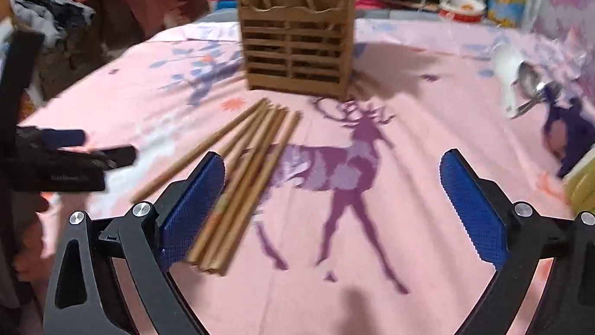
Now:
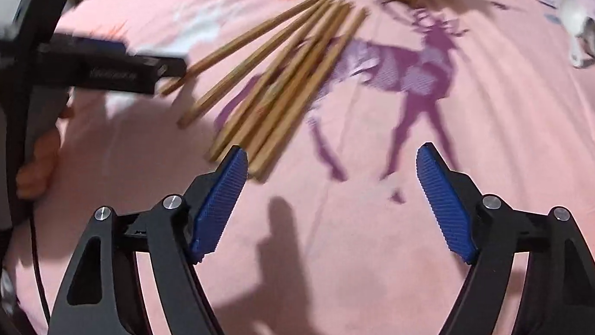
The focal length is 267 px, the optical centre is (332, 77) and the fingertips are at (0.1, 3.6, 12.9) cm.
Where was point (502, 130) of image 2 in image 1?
[425, 208]
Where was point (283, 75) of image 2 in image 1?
[231, 186]
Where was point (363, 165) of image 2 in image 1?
[301, 255]
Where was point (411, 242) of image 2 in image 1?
[345, 310]
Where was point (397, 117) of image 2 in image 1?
[326, 212]
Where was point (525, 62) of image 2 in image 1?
[451, 135]
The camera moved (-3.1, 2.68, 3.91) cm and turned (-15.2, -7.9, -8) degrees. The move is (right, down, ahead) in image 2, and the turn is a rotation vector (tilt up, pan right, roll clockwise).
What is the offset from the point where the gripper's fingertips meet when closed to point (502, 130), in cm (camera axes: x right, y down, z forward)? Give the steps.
In image 1: (425, 208)
Lens distortion: too large to triangulate
Depth by eye: about 16.1 cm
Right of the camera: about 12.2 cm
Down from the camera: about 3.8 cm
Offset = (right, down, depth) - fingertips = (12.2, 3.8, 16.1) - (0.1, 3.6, 12.9) = (12.1, 0.2, 3.2) cm
Would closing now pinch that exact spot? no
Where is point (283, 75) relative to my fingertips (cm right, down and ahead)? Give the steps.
In image 1: (231, 186)
Lens distortion: too large to triangulate
Depth by eye: about 19.2 cm
Right of the camera = (x - centre x) * depth / focal length = (283 - 332) * 19.2 / 267 = -3.5 cm
Down from the camera = (y - centre y) * depth / focal length = (75 - 77) * 19.2 / 267 = -0.1 cm
Offset = (right, down, depth) - fingertips = (-3.5, -0.1, 19.2) - (0.1, 3.6, 12.9) = (-3.6, -3.7, 6.3) cm
Would closing now pinch that exact spot? no
